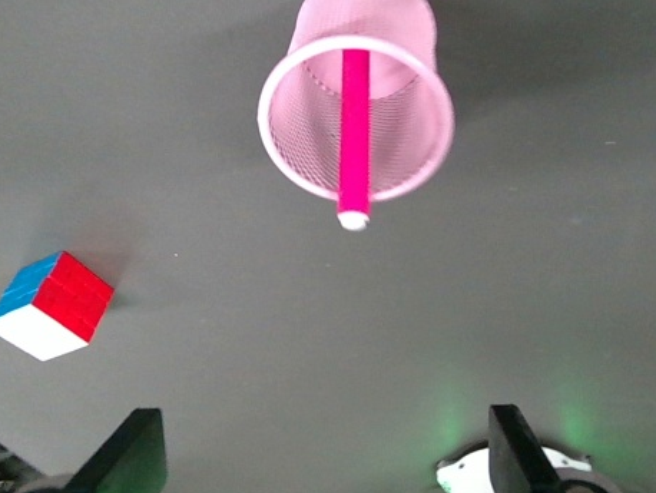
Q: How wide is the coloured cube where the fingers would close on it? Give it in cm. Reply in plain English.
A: To fit around the coloured cube, the fingers should spread 8.4 cm.
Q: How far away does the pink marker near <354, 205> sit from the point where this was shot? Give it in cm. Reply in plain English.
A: The camera depth at the pink marker near <354, 205> is 26.5 cm.
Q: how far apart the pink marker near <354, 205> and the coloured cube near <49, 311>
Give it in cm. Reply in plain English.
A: The Euclidean distance from the pink marker near <354, 205> to the coloured cube near <49, 311> measures 31.1 cm.
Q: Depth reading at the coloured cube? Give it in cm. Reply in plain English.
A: The photo places the coloured cube at a depth of 43.9 cm.
